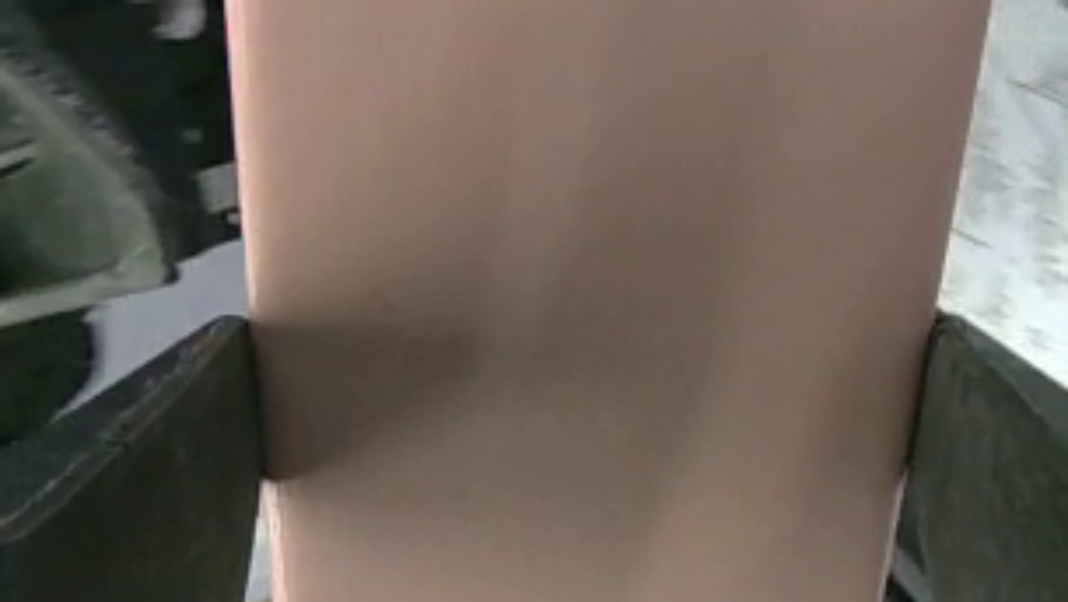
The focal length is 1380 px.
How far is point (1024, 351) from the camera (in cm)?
39.5
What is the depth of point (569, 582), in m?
0.148
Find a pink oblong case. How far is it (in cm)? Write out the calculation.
Location: (618, 89)
Edges: (244, 172), (955, 193)
Size in pixels = √((955 - 244)² + (193 - 172)²) = 711 px
Physical size ≈ 6.6 cm
Depth = focal length · physical size / size in pixels = 1380 · 6.6 / 711 = 12.8 cm
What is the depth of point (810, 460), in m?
0.140
